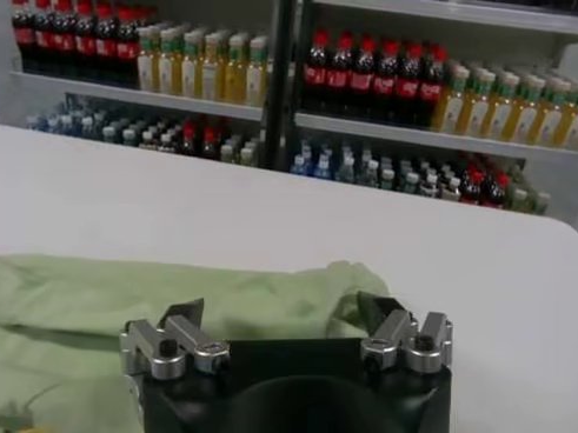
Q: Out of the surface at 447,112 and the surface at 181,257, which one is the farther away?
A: The surface at 447,112.
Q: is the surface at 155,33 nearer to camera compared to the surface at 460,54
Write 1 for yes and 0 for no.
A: 1
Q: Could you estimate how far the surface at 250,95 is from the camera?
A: Around 1.3 m.
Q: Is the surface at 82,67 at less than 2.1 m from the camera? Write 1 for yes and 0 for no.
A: 1
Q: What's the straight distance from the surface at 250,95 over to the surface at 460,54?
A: Around 0.8 m.
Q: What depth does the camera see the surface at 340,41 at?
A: Around 1.2 m.
